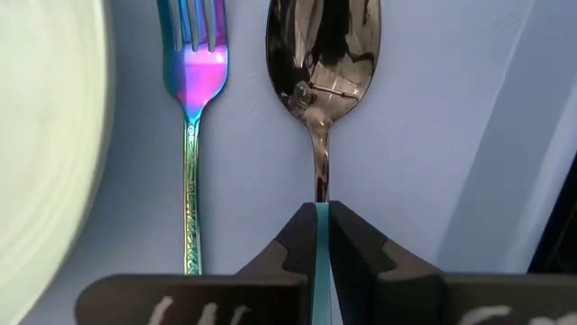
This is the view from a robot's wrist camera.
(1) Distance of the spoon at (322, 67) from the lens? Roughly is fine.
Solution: roughly 0.11 m
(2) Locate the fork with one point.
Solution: (193, 107)
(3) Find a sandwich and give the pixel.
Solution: There isn't a sandwich in this view.
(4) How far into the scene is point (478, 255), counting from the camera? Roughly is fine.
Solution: roughly 0.11 m
